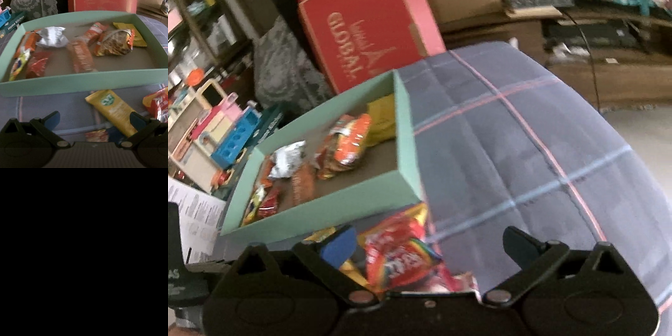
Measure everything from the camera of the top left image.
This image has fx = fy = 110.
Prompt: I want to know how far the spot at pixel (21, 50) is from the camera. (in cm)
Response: Roughly 26.0 centimeters.

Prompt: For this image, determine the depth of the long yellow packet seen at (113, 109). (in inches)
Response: Roughly 6.8 inches.

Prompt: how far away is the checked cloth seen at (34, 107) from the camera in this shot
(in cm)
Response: Roughly 19.8 centimeters.

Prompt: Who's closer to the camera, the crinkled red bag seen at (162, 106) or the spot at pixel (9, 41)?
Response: The crinkled red bag seen at (162, 106).

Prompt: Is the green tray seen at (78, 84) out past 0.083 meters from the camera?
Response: Yes.

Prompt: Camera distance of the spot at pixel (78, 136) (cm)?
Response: Roughly 16.8 centimeters.

